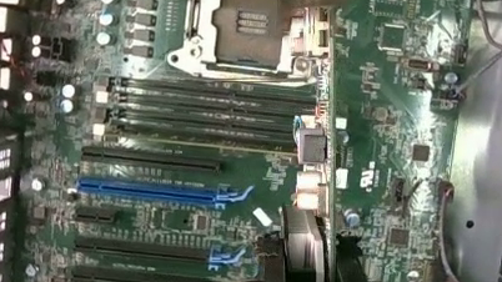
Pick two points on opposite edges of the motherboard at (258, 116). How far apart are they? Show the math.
Physical size ≈ 27.8 cm
Endpoints: (20, 96), (454, 133)
Apparent size = sqrt((454 - 20)^2 + (133 - 96)^2) = 436 px
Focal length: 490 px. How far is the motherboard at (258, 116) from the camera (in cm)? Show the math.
Depth = focal length * physical size / apparent size = 490 * 27.8 / 436 = 31.2 cm
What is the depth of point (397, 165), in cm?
32.5
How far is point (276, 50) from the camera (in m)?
0.315
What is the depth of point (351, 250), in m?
0.143
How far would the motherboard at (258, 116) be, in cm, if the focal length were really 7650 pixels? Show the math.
Depth = focal length * physical size / apparent size = 7650 * 27.8 / 436 = 487.8 cm
